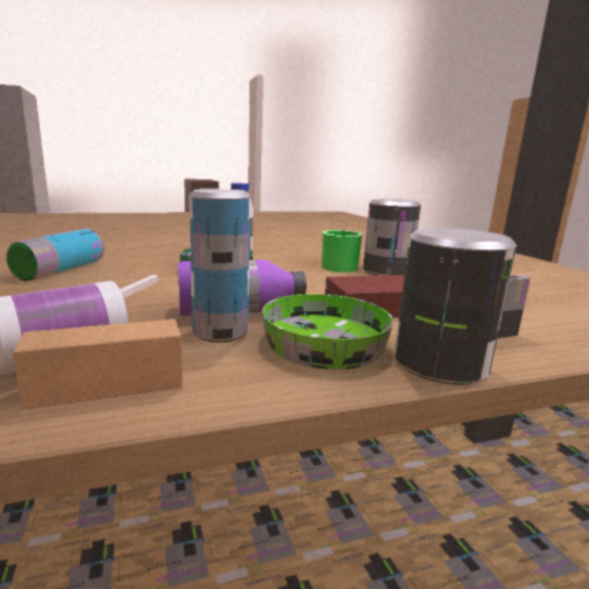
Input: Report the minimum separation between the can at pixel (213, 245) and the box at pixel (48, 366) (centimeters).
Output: 5.1 centimeters
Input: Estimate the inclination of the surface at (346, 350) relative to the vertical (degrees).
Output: 8 deg
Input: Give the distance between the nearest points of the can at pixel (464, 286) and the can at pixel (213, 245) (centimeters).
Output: 13.4 centimeters
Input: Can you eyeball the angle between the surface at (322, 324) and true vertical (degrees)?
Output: 90 deg
